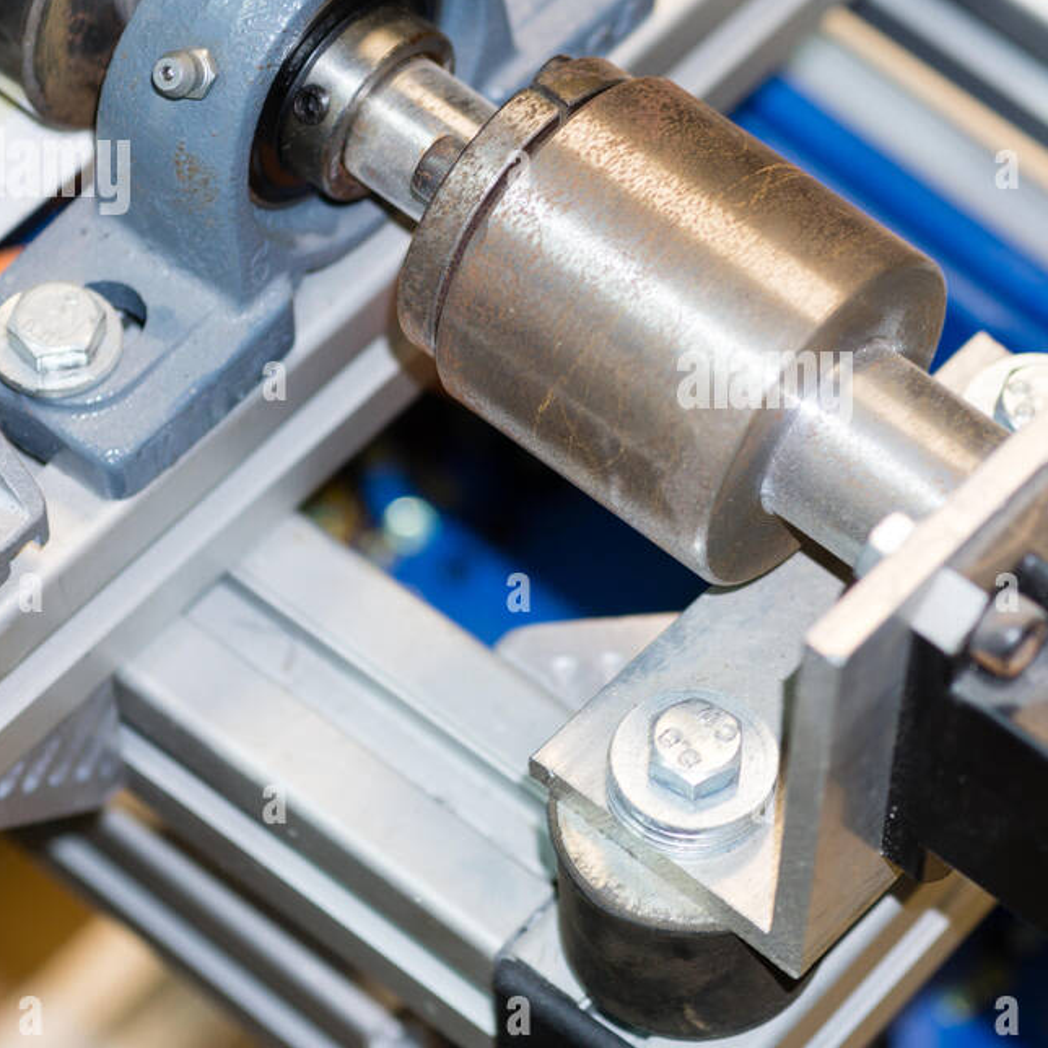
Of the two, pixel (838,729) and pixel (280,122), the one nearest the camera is pixel (838,729).
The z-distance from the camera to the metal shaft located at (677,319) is six hundred twenty-three millimetres.
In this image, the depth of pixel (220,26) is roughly six hundred fifty-four millimetres.
